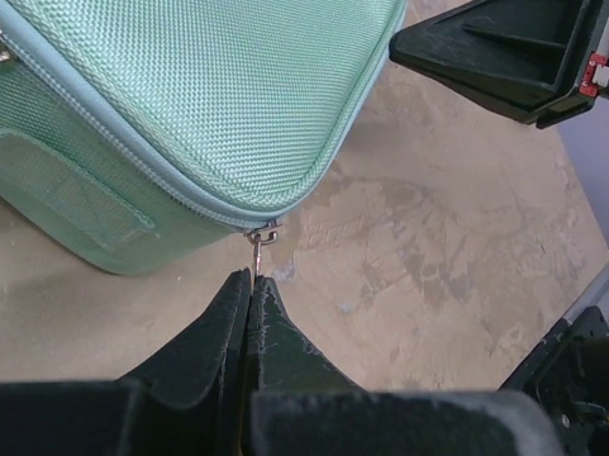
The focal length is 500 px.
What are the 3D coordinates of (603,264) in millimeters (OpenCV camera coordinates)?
(370, 44, 629)

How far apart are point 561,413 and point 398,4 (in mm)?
345

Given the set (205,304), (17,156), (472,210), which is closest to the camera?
(17,156)

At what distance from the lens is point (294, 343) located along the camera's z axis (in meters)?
0.093

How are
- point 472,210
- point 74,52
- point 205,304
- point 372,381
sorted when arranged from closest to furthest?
1. point 74,52
2. point 205,304
3. point 372,381
4. point 472,210

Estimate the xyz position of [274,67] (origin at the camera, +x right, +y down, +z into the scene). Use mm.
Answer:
(-11, -56, 168)

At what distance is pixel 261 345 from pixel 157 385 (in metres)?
0.024

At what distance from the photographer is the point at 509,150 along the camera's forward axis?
53.9 cm

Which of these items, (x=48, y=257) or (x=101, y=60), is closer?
(x=101, y=60)

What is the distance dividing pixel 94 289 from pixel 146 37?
0.111m

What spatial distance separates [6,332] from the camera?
17.4cm

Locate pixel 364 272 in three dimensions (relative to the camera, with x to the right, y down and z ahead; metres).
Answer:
(0.037, 0.028, 0.317)

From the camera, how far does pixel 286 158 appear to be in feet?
0.524

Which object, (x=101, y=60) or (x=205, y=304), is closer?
(x=101, y=60)

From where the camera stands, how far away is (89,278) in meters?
0.199

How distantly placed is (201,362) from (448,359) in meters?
0.300

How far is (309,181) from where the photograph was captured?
16.4 centimetres

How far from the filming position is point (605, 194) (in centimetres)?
67.2

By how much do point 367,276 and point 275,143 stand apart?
0.178 m

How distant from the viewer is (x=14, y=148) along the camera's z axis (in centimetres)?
14.3

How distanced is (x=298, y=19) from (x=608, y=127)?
0.608 m

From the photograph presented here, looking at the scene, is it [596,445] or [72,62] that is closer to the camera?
[72,62]

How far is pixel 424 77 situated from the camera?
17.92 inches
